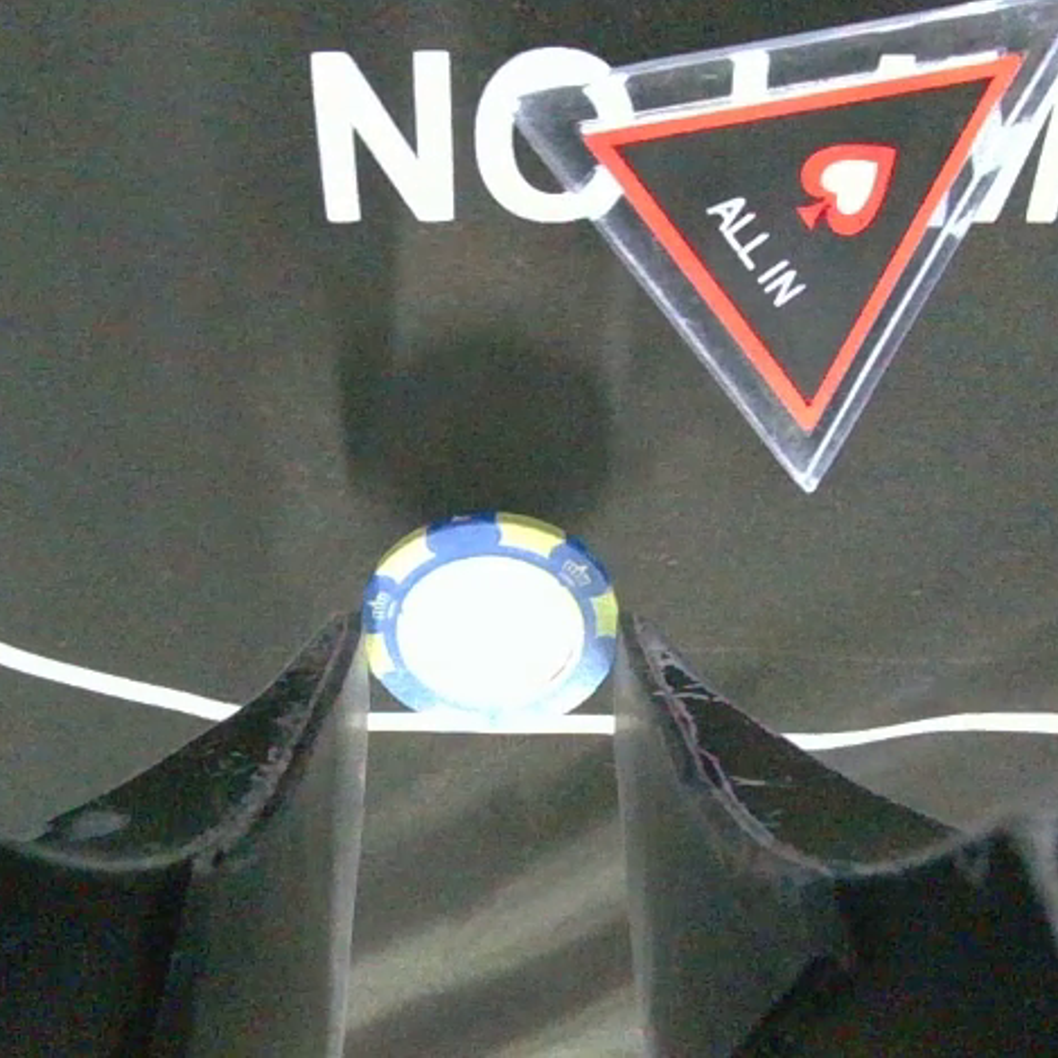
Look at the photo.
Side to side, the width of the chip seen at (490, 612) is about 1.5 inches.
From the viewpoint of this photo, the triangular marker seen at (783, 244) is 5.0 inches away.
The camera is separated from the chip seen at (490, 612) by 5.6 inches.
